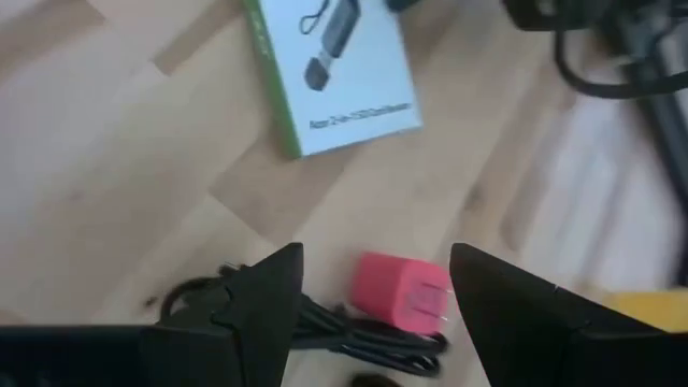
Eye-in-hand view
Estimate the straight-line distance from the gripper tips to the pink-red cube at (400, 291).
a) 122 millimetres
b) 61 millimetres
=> b) 61 millimetres
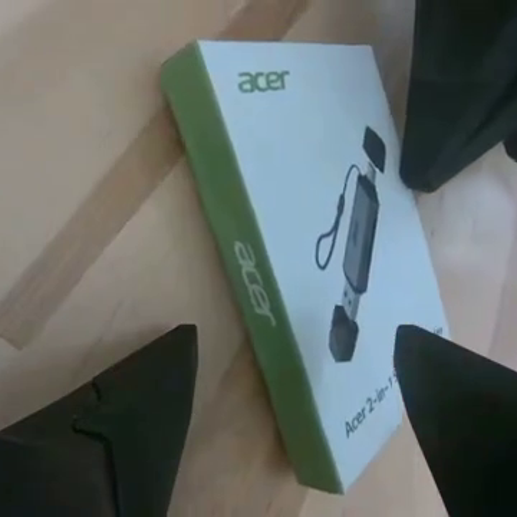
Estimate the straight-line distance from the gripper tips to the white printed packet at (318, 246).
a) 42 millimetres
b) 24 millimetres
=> b) 24 millimetres
